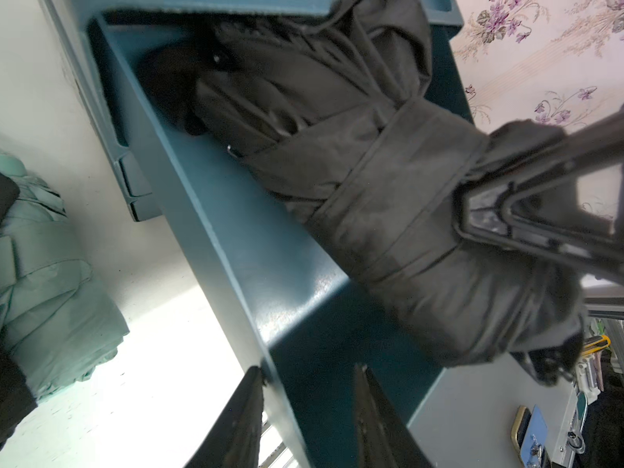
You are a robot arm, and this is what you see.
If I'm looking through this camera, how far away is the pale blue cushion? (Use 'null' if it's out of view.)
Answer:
null
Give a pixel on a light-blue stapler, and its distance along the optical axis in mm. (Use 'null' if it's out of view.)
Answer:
null
From this vantage point, how far off is the spot at pixel column 91, row 428?
Answer:
214 millimetres or so.
Determine whether the spot at pixel column 341, row 174 is positioned at a distance of less than 50 millimetres from the camera.
Answer:
no
